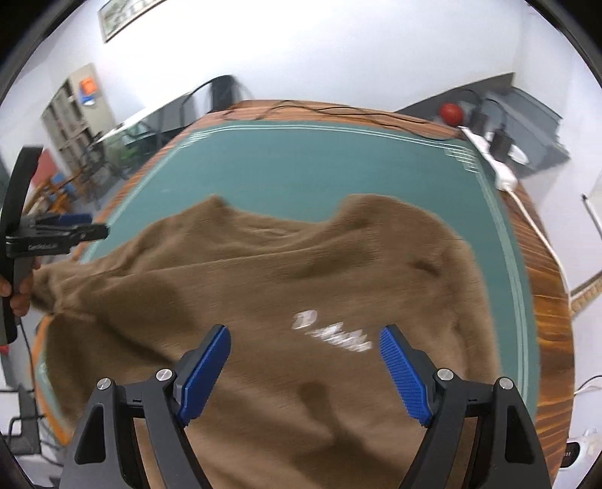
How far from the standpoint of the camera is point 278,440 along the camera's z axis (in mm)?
142

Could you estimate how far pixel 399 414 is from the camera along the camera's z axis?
0.146 metres

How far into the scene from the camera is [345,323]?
19.3 cm

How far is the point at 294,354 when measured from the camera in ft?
0.598

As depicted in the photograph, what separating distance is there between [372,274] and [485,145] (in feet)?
1.597

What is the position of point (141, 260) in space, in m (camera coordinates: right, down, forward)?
(-0.219, -0.006, 0.256)

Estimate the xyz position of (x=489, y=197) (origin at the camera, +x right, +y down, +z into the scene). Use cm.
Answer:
(32.5, -11.8, 30.1)

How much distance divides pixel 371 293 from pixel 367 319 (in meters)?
0.025

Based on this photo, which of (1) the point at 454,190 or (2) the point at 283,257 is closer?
(2) the point at 283,257

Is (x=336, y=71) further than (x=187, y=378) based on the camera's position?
Yes

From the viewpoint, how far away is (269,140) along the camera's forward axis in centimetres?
43.6

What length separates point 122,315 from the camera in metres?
0.186

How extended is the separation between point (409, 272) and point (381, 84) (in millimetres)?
1858

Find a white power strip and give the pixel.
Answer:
[500,169]

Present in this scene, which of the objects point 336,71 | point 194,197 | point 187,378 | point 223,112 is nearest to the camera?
point 187,378

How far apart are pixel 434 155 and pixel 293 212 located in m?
0.318

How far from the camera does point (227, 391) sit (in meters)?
0.163

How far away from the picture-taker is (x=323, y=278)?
217mm
